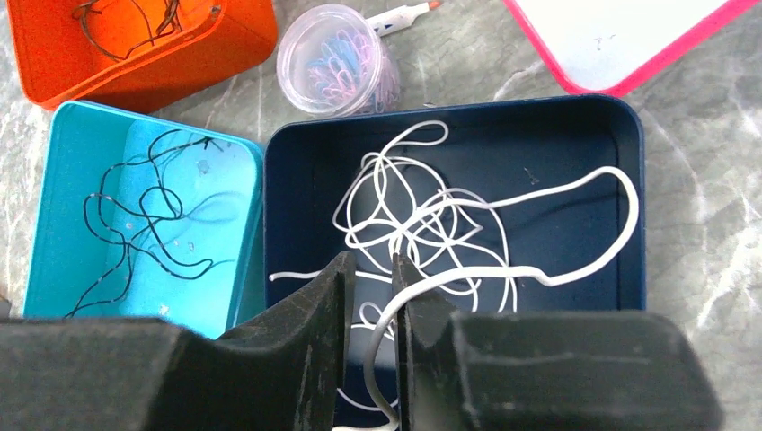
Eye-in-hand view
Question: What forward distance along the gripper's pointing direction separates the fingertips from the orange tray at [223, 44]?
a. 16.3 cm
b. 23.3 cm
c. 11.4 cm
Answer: a. 16.3 cm

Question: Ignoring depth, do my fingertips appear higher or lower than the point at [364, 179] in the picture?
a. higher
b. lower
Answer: b. lower

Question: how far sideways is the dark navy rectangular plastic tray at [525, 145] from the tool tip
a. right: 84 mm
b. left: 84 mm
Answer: a. right: 84 mm

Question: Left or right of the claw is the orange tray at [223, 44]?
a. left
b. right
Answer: a. left

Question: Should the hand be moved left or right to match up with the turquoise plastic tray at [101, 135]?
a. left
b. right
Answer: a. left

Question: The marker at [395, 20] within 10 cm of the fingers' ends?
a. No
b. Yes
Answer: a. No

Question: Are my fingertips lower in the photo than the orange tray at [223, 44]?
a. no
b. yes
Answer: b. yes

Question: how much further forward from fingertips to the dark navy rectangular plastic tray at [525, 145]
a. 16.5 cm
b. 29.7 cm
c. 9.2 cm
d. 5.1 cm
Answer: c. 9.2 cm

